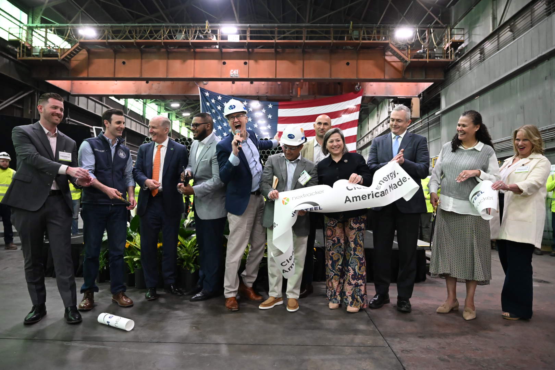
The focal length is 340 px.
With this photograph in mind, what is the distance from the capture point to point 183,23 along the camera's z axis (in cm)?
1442

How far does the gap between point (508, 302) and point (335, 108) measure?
5348 mm

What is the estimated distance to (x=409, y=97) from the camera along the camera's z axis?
11.8 metres

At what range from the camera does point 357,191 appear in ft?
9.05

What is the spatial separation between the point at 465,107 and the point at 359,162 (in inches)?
365

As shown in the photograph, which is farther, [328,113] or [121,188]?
[328,113]

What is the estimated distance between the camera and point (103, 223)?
9.86 ft

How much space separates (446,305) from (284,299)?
4.72 feet

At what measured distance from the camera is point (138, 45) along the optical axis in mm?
10219

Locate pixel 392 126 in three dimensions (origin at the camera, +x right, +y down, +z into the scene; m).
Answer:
(1.02, -0.52, 3.05)

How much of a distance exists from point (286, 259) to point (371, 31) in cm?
1272

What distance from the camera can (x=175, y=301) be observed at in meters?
3.22

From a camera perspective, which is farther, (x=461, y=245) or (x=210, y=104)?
(x=210, y=104)

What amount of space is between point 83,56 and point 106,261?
9137 millimetres

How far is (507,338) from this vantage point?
2.40 metres

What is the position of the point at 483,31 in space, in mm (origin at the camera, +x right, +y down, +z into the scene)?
(5714, -4258, 9508)

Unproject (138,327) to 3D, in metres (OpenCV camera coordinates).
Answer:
(-1.04, 1.07, 2.57)

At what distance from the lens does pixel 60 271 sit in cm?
264

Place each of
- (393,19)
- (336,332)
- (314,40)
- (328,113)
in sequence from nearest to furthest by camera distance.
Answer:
(336,332)
(328,113)
(314,40)
(393,19)

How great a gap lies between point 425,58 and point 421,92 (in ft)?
4.67

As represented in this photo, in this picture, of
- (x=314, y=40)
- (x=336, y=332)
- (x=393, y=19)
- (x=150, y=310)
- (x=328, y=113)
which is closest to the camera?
(x=336, y=332)

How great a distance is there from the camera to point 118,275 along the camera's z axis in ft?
10.1
